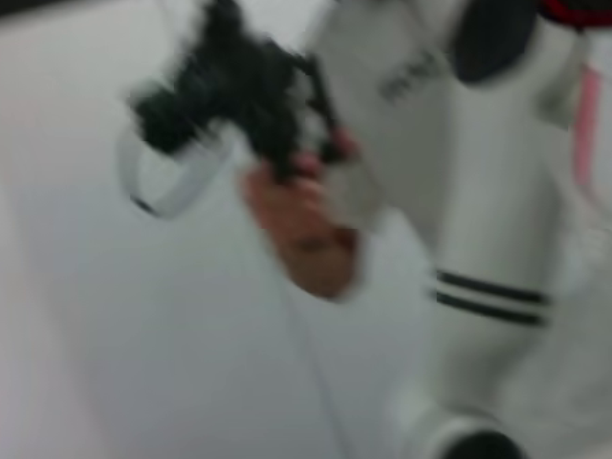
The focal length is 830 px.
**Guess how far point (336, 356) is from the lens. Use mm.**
1305 millimeters or so.

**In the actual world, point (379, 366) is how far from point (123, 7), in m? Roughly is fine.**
About 0.72 meters, straight-line.

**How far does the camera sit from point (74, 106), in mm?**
1309 millimeters.

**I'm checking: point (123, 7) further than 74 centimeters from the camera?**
Yes

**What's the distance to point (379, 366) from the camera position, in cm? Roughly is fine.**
It's about 132 centimeters away.

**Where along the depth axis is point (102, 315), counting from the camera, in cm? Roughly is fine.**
123 centimeters from the camera.

